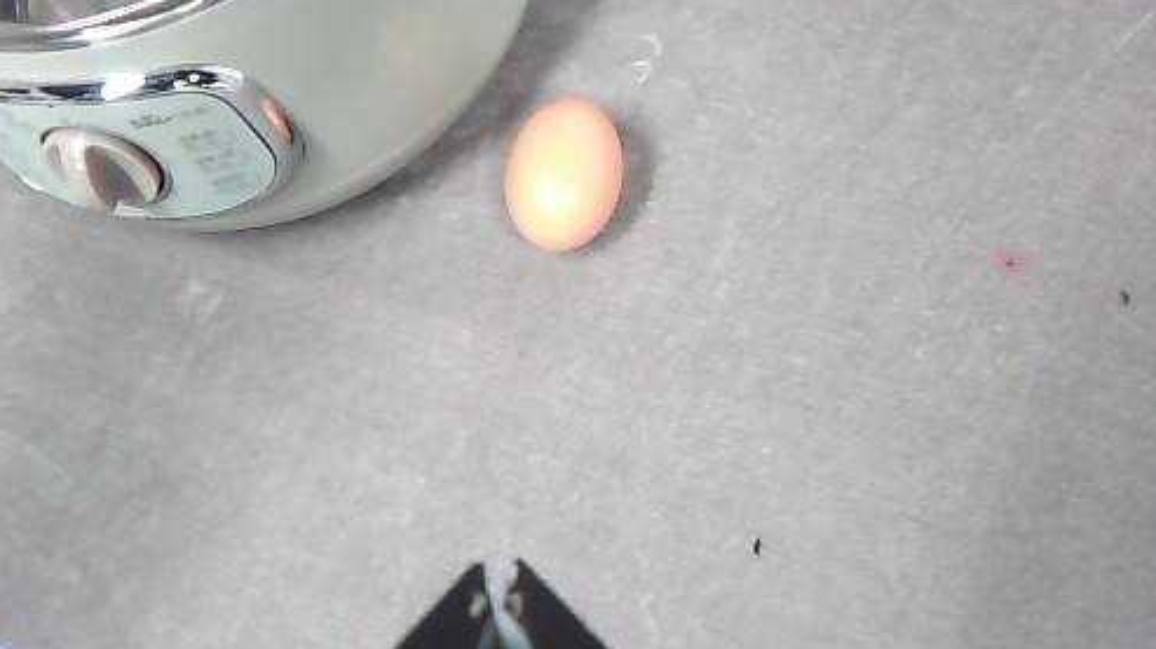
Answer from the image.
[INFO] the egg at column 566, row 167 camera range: 37.8 cm
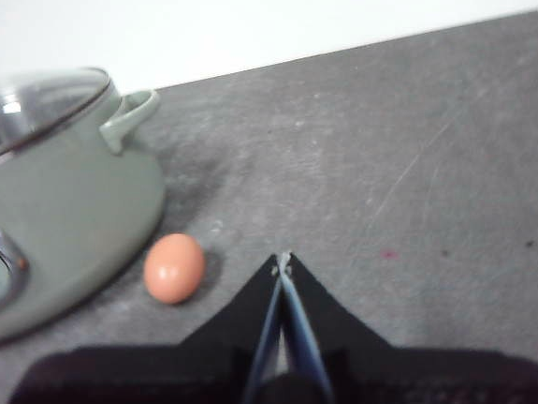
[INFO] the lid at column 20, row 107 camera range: 42.3 cm
